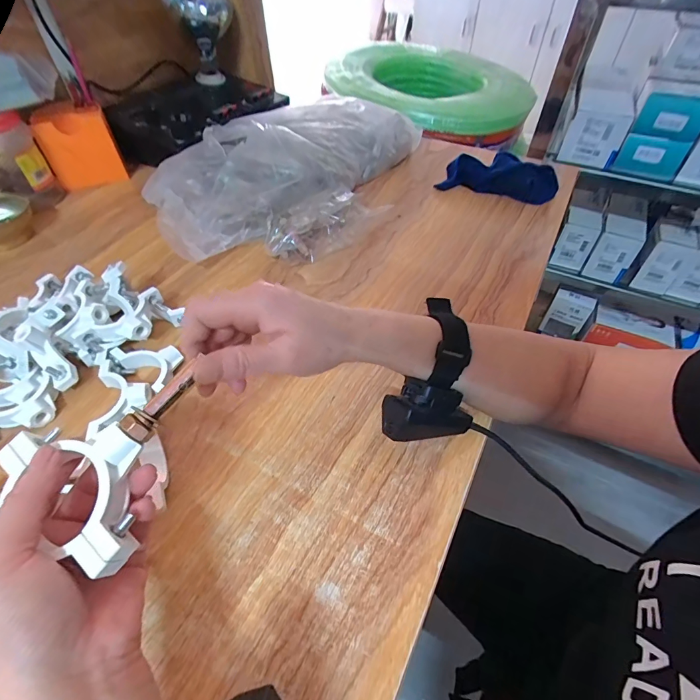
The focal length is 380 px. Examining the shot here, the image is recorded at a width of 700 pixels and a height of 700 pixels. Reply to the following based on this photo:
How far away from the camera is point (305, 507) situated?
0.951 ft

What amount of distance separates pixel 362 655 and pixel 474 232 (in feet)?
1.62

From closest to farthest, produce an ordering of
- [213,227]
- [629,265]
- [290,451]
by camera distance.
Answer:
[290,451], [213,227], [629,265]

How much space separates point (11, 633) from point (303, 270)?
1.290 feet

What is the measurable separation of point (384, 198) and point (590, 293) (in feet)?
1.84

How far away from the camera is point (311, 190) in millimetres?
545

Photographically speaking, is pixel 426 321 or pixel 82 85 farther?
pixel 82 85

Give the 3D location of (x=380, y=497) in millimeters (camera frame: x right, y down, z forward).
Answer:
(23, 113, 294)

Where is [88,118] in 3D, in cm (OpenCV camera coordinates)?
(-38.9, -34.5, 57.0)

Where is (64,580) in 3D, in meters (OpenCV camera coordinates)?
(-0.129, 0.104, 0.173)

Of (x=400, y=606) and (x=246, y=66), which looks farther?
(x=246, y=66)

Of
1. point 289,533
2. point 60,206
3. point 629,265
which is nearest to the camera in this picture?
point 289,533

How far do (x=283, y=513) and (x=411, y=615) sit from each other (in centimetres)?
11.0

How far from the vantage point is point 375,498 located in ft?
0.96

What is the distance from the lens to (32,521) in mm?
175

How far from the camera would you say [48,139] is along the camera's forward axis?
1.856ft

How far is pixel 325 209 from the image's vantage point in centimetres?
50.1

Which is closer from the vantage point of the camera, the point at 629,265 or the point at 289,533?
the point at 289,533

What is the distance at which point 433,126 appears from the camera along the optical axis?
84.1cm

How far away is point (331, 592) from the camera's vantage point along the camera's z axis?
0.833 feet

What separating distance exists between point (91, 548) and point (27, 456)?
63 millimetres

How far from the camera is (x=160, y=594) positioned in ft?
0.83

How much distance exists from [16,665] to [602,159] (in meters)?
0.92
